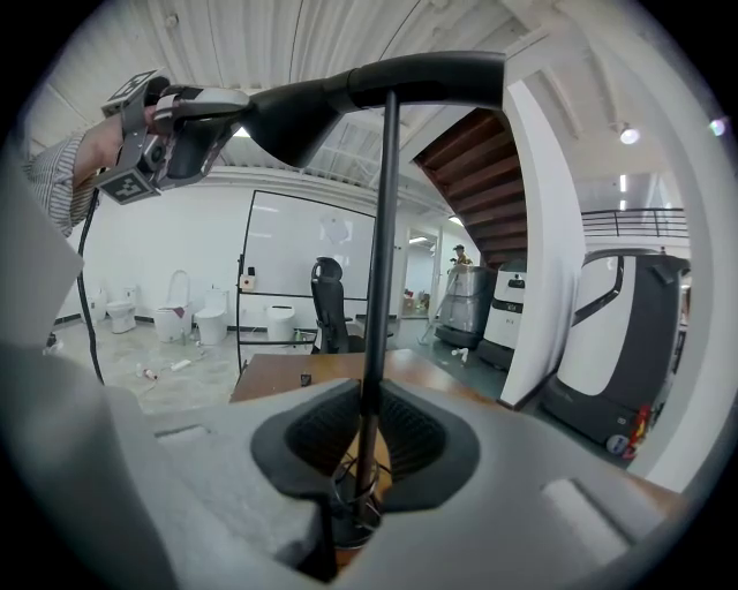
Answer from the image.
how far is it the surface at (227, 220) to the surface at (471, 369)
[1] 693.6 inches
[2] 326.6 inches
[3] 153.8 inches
[3] 153.8 inches
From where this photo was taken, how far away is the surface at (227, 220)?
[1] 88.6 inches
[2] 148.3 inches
[1] 88.6 inches
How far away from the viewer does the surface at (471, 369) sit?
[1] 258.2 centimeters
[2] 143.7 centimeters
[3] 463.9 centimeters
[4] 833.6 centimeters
[2] 143.7 centimeters
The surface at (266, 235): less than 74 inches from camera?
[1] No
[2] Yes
[2] Yes
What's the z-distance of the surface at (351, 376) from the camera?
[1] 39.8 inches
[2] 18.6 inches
[2] 18.6 inches
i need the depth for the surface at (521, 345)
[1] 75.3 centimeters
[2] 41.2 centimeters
[1] 75.3 centimeters
